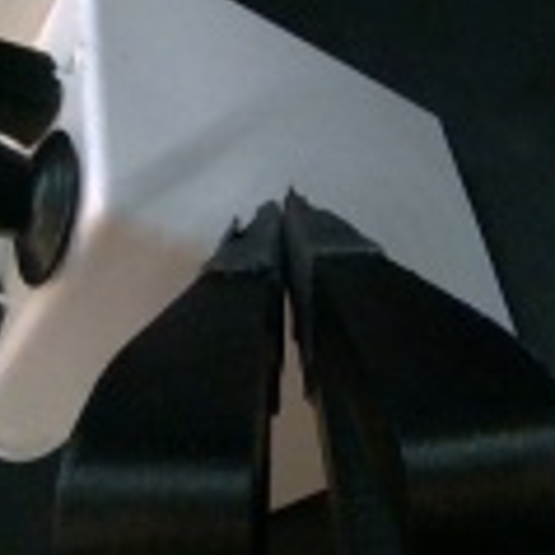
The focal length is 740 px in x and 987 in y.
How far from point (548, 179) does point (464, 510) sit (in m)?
0.193

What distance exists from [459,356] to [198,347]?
32 millimetres

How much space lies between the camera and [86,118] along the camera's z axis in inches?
5.31

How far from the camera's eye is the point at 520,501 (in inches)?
2.94

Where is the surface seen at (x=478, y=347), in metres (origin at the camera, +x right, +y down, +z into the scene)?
(0.024, 0.006, 0.089)

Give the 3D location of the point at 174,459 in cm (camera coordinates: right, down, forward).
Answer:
(-1.0, 1.3, 7.6)

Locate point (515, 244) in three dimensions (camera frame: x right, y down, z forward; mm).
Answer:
(78, -8, 243)

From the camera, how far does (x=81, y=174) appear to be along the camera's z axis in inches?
5.16

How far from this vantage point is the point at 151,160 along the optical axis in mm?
139

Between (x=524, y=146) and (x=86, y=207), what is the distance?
0.176 m

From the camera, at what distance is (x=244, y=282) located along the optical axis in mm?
109

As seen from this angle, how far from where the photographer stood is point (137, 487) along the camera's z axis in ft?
0.242

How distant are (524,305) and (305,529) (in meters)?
0.085

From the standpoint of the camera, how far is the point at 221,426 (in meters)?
0.079

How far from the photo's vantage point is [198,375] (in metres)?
0.088

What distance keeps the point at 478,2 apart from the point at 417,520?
244 mm

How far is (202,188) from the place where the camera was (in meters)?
0.146
